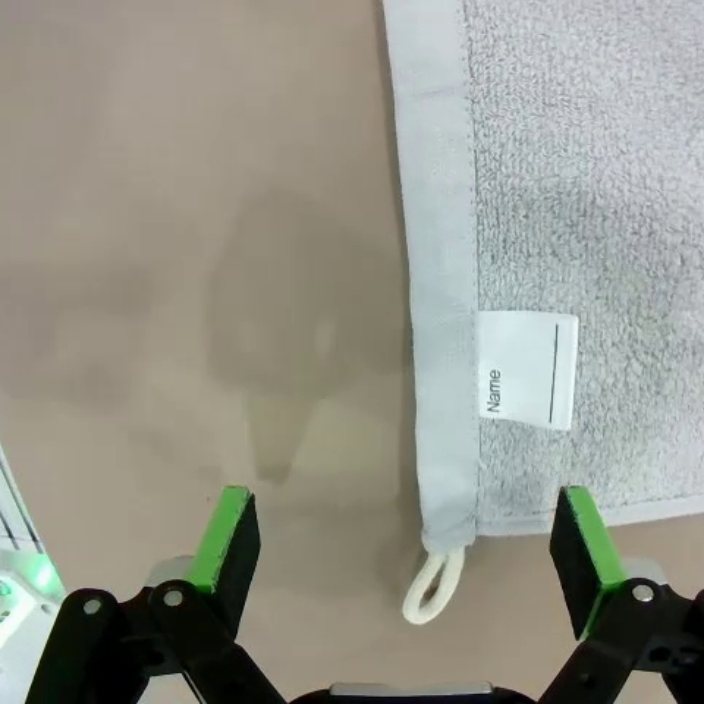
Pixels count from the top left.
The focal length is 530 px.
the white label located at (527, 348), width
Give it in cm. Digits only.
2.6
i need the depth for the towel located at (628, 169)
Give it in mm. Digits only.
120
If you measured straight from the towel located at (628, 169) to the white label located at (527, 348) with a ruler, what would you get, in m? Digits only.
0.055
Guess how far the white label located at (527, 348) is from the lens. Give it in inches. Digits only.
5.4
